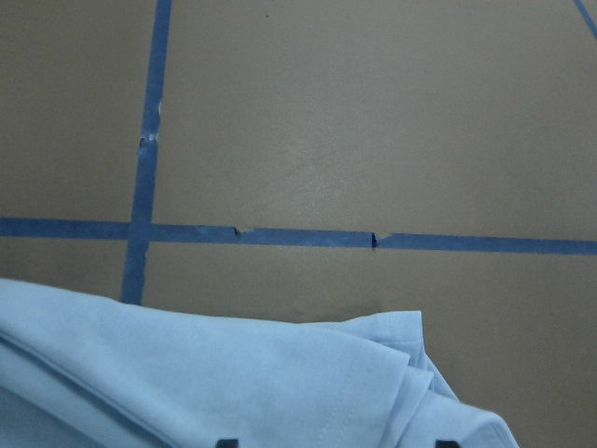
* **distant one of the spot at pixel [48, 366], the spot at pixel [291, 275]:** spot at pixel [291, 275]
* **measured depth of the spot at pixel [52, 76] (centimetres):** 25.3
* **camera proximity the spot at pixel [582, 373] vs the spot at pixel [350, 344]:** spot at pixel [350, 344]
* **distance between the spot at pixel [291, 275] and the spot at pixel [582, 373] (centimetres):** 16.7
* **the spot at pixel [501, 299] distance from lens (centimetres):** 24.4
